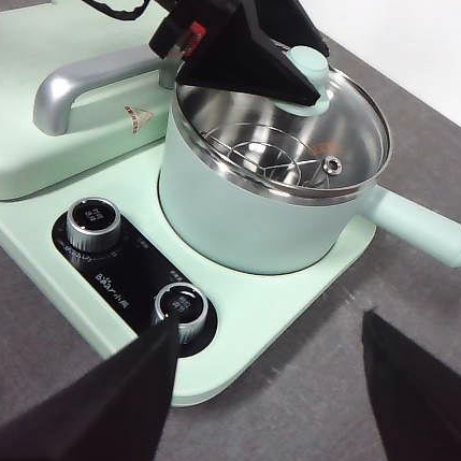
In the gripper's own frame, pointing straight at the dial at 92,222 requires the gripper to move down.
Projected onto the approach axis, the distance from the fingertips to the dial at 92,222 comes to 0.188 metres.
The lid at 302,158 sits 0.348 metres from the camera.
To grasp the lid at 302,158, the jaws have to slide right.
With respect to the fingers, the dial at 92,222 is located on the left.
